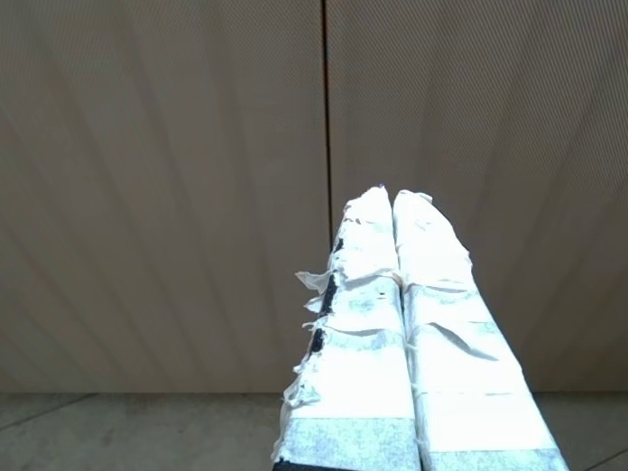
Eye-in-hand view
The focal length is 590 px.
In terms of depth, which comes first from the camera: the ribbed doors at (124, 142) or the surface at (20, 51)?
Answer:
The surface at (20, 51) is closest.
